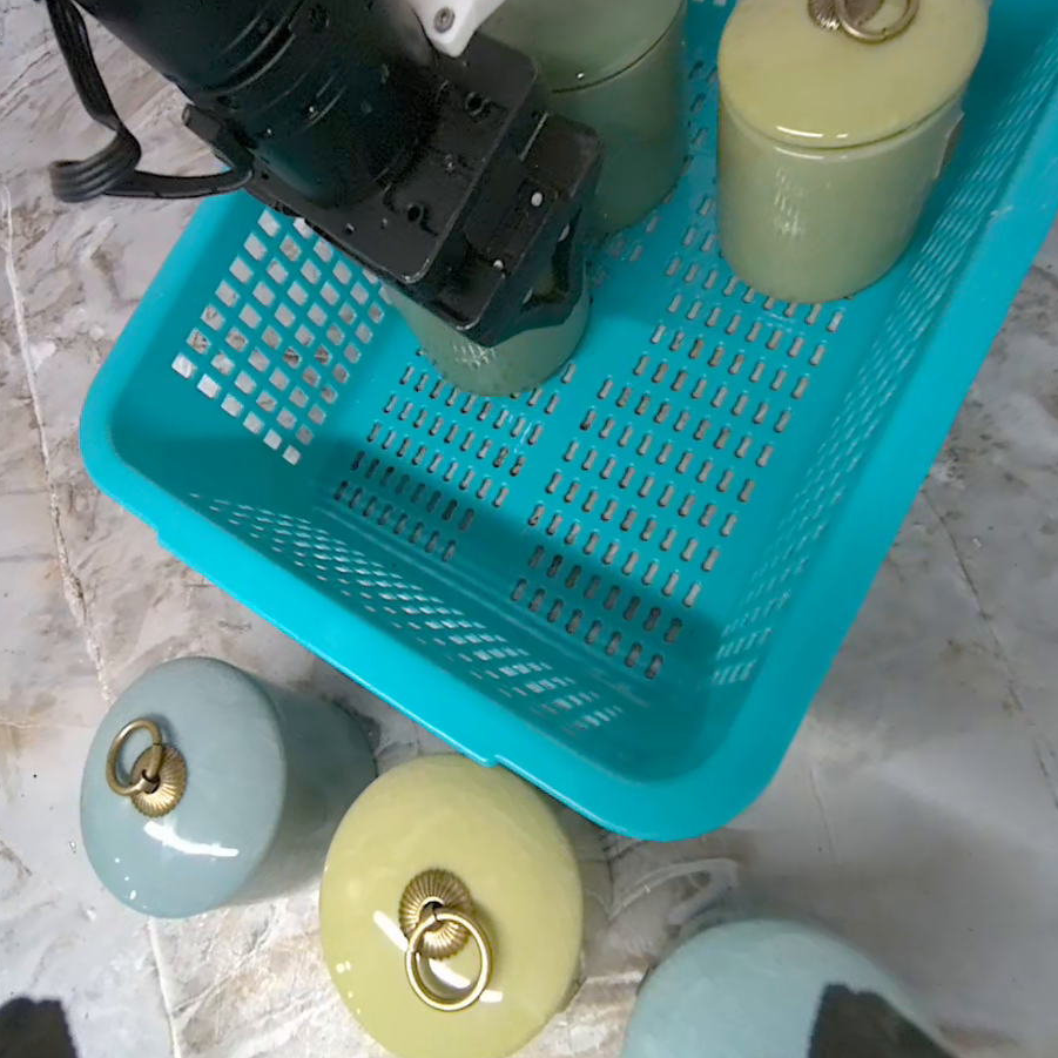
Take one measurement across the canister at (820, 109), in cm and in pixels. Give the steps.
Actual size ~ 7.6 cm
Opposite edges: (718, 80), (950, 147)
Size in pixels = sqrt((950 - 718)**2 + (147 - 80)**2) = 241 px
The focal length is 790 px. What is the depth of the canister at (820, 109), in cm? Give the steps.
Distance from the camera = focal length * actual size / size in pixels = 790 * 7.6 / 241 = 24.9 cm
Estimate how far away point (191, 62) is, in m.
0.183
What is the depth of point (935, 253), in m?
0.273
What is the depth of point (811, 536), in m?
0.228
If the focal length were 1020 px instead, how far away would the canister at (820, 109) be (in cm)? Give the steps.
Distance from the camera = focal length * actual size / size in pixels = 1020 * 7.6 / 241 = 32.2 cm
